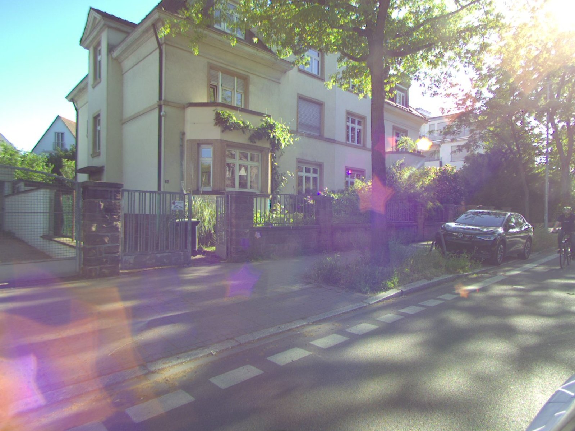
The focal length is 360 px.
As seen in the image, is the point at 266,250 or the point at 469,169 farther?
the point at 469,169

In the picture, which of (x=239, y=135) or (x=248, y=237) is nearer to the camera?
(x=248, y=237)

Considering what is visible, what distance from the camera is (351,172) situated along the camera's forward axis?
838 inches

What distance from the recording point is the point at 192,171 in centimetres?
1243

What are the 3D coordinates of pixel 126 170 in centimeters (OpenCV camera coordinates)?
(-717, -192, 1575)

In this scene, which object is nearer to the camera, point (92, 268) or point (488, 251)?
point (92, 268)

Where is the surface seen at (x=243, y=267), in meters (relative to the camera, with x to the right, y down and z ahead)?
(-1.02, 1.17, 8.31)

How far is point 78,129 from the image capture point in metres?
21.7

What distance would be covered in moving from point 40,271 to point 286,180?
12.1 metres

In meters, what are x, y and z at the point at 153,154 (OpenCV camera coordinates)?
(-5.17, -2.27, 13.65)

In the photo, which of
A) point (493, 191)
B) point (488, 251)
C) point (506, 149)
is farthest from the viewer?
point (506, 149)

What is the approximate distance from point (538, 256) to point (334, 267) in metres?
9.44

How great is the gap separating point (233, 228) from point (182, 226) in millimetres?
1400

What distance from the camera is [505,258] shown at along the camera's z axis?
11342 mm

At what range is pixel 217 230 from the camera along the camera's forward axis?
10302mm

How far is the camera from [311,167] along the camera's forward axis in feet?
61.8

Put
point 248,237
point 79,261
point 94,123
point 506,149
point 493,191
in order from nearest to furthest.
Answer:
1. point 79,261
2. point 248,237
3. point 94,123
4. point 493,191
5. point 506,149

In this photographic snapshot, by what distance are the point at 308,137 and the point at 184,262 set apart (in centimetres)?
1165

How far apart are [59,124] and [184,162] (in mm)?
51178

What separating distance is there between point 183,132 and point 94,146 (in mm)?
6532

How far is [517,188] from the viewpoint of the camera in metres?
26.2

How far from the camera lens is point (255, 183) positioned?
1624 cm

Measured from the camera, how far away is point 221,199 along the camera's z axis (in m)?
9.95
